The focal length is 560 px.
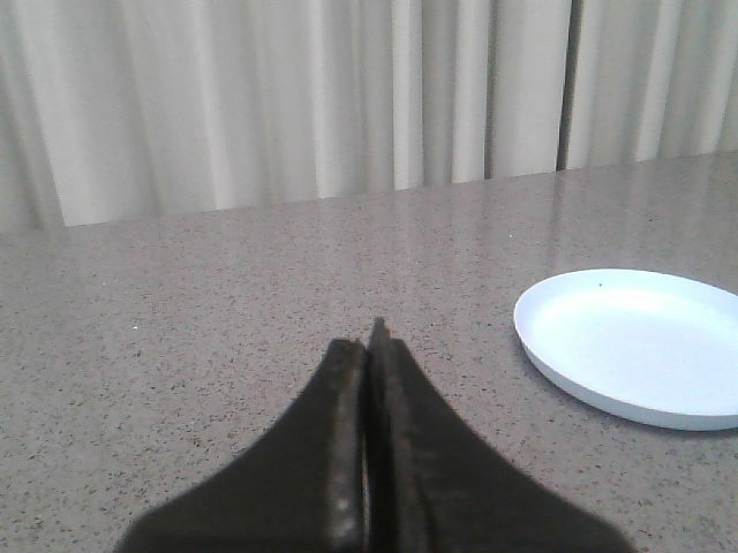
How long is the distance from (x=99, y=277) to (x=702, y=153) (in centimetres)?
85.5

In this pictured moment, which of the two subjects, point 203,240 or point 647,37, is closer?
point 203,240

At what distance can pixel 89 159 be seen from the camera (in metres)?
0.669

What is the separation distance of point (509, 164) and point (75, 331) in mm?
607

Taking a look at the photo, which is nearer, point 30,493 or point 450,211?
point 30,493

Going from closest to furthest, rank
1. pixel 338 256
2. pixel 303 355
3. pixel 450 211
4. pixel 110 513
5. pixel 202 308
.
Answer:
1. pixel 110 513
2. pixel 303 355
3. pixel 202 308
4. pixel 338 256
5. pixel 450 211

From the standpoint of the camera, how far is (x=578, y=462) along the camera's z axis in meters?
0.316

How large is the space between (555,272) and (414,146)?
308 millimetres

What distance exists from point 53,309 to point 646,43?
0.800m

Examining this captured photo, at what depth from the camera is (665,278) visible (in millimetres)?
465

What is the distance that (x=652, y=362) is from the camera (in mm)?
393

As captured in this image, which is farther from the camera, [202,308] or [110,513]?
[202,308]

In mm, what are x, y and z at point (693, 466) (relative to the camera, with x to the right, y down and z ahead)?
(176, 117, 310)

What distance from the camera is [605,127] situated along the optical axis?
84.2cm

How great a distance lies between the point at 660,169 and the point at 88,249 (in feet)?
2.471

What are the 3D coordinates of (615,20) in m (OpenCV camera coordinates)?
(0.331, -0.312, 0.770)

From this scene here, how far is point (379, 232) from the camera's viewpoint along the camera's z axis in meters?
0.639

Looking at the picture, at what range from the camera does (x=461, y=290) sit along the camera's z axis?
50.2cm

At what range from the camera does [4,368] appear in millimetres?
423

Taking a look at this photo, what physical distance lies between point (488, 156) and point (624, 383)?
50.5cm

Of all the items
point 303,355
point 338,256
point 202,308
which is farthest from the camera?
point 338,256

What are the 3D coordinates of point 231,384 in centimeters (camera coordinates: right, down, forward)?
(-9.6, 9.2, 39.2)

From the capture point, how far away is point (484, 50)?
0.743 m
